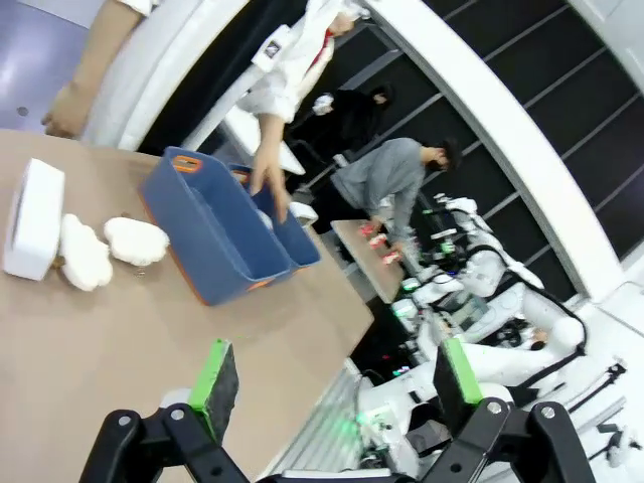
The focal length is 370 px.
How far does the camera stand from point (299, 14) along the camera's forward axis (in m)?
0.703

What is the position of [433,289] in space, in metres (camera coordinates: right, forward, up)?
(0.675, 2.130, -0.257)

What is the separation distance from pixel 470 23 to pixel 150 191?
474.8 cm

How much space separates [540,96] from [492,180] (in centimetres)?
126.5

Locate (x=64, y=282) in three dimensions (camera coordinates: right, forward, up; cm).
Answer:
(-30.5, 35.7, -4.2)

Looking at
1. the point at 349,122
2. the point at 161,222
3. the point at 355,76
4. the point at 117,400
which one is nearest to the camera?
the point at 117,400

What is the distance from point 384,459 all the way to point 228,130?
1227 mm

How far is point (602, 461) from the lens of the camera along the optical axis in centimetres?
169.9

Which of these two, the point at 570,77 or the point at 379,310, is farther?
the point at 570,77

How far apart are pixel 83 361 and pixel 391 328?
6.060ft

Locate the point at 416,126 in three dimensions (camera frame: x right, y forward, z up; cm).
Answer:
(119.8, 435.8, 153.0)

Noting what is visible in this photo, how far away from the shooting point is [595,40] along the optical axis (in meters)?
3.245

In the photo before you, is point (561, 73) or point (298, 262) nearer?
point (298, 262)

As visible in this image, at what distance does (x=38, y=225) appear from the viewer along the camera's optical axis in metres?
0.290

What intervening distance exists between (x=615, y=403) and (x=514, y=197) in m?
2.768

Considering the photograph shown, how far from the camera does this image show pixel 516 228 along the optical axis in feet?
13.505

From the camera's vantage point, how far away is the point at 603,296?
3.470 m

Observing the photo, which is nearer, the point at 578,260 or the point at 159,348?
the point at 159,348

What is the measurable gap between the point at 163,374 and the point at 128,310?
0.311ft

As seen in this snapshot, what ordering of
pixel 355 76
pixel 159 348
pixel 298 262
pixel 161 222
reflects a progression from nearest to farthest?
pixel 159 348 < pixel 161 222 < pixel 298 262 < pixel 355 76

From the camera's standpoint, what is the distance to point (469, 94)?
3.872m

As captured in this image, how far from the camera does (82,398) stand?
0.960 feet

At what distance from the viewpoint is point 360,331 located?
1.049 meters
